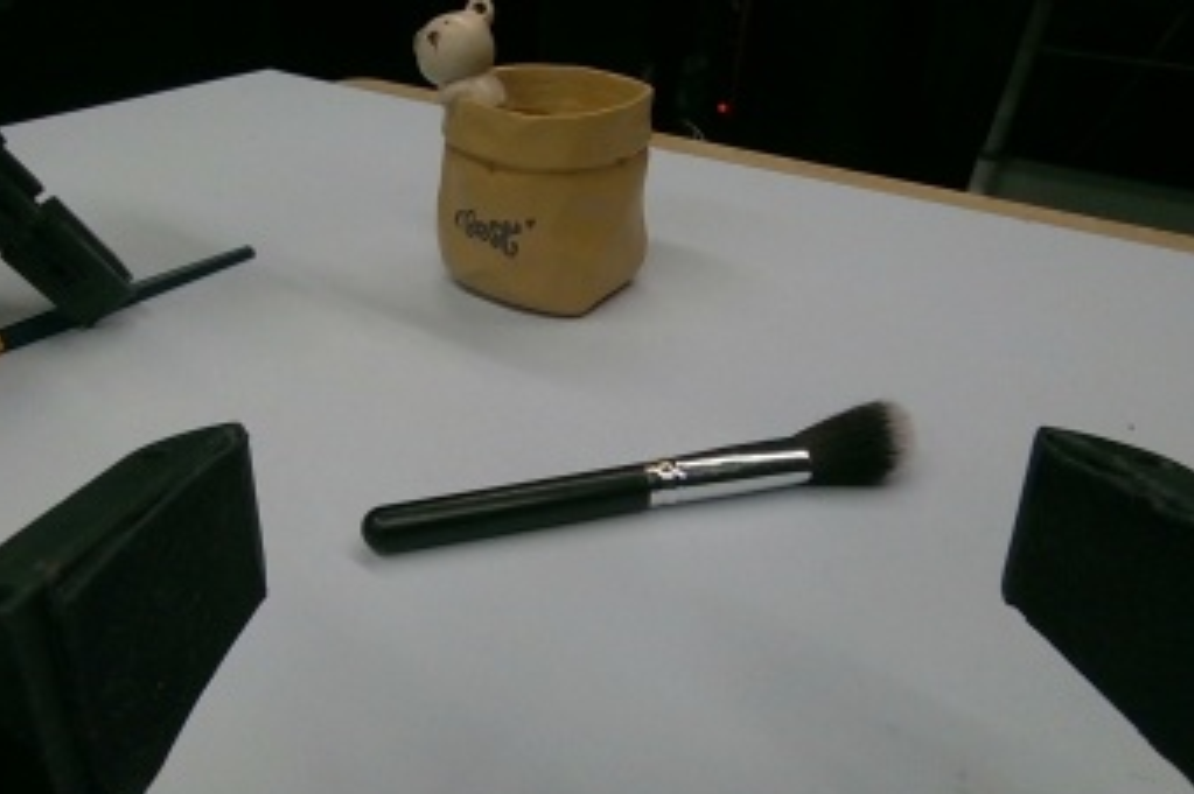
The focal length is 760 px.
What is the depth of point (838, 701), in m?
0.159
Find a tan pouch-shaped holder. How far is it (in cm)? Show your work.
Pixel: (540, 218)
Edge pixels: (443, 186), (642, 192)
Span in pixels = sqrt((642 - 443)**2 + (192 - 186)**2) = 199 px
Real span ~ 7.6 cm
Depth = focal length * real span / span in pixels = 760 * 7.6 / 199 = 29.0 cm
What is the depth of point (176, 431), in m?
0.239
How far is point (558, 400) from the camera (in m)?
0.252
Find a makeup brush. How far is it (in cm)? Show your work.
Pixel: (845, 452)
Edge pixels: (376, 548), (907, 436)
Span in pixels = sqrt((907 - 376)**2 + (548 - 436)**2) = 543 px
Real span ~ 14.4 cm
Depth = focal length * real span / span in pixels = 760 * 14.4 / 543 = 20.2 cm
